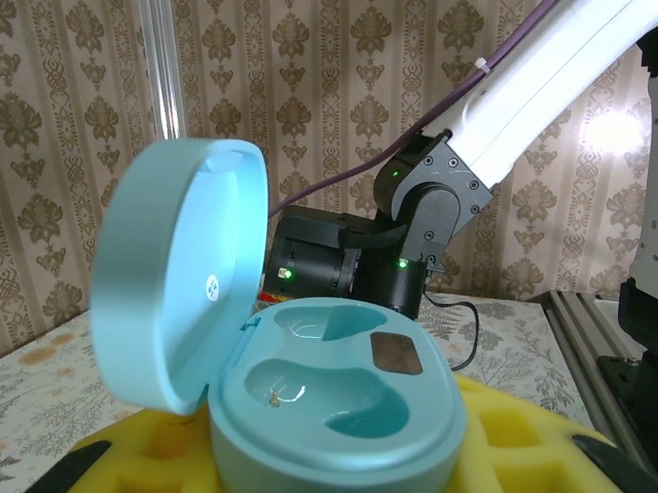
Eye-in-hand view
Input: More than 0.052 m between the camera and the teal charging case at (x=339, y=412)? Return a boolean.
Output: True
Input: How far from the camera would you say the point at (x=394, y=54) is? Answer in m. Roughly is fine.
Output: 0.66 m.
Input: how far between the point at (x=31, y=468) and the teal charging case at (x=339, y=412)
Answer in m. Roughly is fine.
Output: 0.43 m.
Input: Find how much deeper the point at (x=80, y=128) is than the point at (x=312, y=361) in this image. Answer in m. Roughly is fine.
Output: 0.55 m.
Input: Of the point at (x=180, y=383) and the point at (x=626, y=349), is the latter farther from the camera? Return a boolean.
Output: True
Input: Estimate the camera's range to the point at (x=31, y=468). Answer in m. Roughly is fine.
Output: 0.36 m.
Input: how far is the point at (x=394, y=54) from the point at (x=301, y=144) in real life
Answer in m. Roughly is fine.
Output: 0.22 m.
